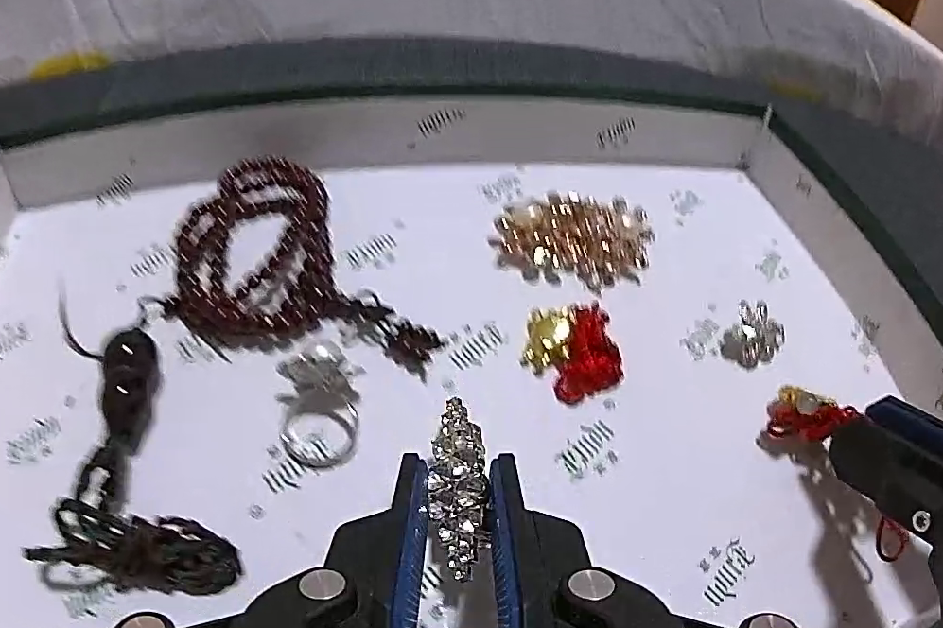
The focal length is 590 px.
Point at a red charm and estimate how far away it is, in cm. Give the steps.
Location: (592, 365)
Endpoints: (584, 397), (604, 314)
Apparent size = sqrt((604 - 584)^2 + (397 - 314)^2) = 85 px
Actual size ≈ 2.4 cm
Depth = focal length * actual size / apparent size = 590 * 2.4 / 85 = 16.7 cm
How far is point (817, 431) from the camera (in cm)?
14.2
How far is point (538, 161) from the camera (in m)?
0.220
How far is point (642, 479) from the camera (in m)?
0.138
